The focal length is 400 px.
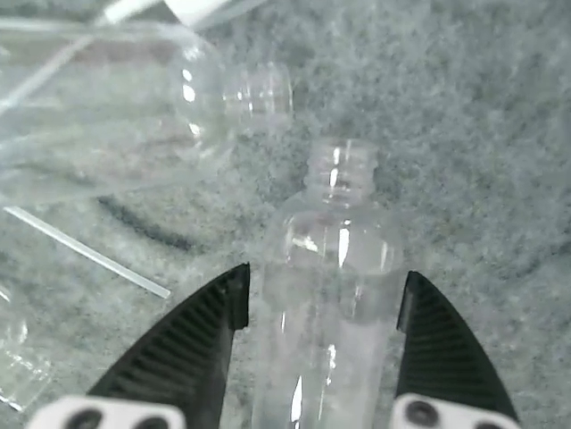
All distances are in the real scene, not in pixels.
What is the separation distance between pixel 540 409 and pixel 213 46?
0.184 m

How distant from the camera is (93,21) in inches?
4.82

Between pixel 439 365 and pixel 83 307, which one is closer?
pixel 439 365

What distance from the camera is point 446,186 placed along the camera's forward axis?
135mm

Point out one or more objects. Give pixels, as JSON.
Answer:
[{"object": "thin clear dip tube", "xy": [85, 251]}]

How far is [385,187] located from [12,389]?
0.167 metres

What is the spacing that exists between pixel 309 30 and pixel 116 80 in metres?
0.062

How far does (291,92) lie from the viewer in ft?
0.419

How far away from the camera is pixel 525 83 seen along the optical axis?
0.411 ft

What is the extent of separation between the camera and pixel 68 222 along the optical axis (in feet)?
0.462

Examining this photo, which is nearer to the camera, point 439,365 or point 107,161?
point 439,365

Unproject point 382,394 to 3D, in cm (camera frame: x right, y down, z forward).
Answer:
(3.5, 7.2, 16.2)

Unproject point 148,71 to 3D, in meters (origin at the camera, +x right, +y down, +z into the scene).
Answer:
(-0.045, -0.045, 0.125)

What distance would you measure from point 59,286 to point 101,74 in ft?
0.254

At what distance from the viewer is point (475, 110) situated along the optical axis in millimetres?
128

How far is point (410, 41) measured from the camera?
0.402 feet

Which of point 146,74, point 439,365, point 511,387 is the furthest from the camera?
point 511,387

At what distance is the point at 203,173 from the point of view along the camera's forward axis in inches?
5.36
